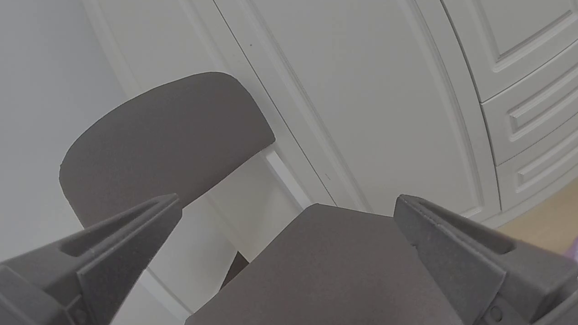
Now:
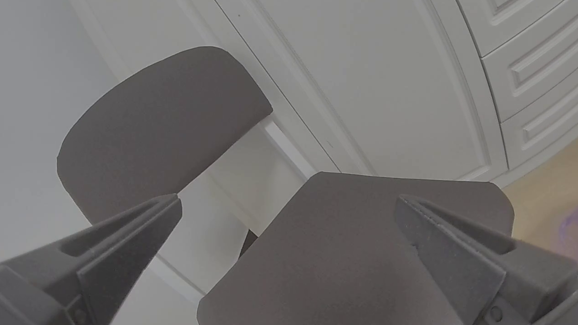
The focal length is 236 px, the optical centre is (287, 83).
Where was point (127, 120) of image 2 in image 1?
[134, 138]
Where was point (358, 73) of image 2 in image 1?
[361, 111]
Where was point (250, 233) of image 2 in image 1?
[240, 257]
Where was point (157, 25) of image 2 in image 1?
[170, 45]
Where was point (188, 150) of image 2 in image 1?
[191, 173]
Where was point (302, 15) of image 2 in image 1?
[312, 52]
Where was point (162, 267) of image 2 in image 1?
[153, 283]
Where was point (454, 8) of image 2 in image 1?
[458, 54]
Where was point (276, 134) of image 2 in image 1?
[276, 163]
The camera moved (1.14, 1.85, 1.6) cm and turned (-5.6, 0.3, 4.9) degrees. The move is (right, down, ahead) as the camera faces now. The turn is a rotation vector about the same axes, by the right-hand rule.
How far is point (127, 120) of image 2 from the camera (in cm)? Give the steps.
In image 1: (134, 138)
Lens distortion: too large to triangulate
Depth ≈ 33.6 cm
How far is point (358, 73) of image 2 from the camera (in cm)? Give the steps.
In image 1: (361, 111)
Lens distortion: small
With the camera's turn undone = (361, 111) rotated by (5.6, -0.3, -4.9) degrees = (360, 81)
Shift in y = 81 − 73 = 8 px, too small to triangulate
Depth ≈ 46.4 cm
